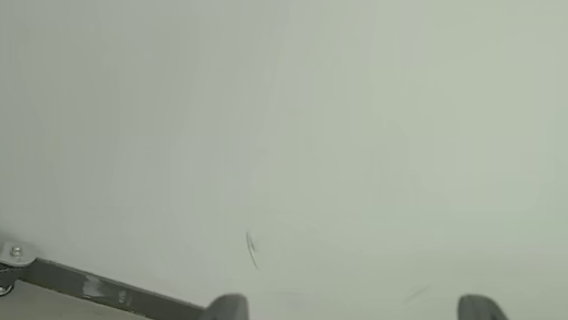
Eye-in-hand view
distance camera the surface at x=297, y=200
[centimetres] Digits only. -> 76.7
The surface at x=95, y=13 is how far from the camera in centimetres? Digits only. -> 70.1
What distance is the surface at x=362, y=182 from the camera at in centimetres? Digits only. -> 74.9
Give me the range from the camera to the surface at x=372, y=82. [centimetres] Digits only. -> 70.0
Checking: how far is the surface at x=485, y=250 from my camera right now in centimetres? Digits only. -> 77.2
Report the depth value at the surface at x=401, y=157. [centimetres] Digits only. -> 73.2
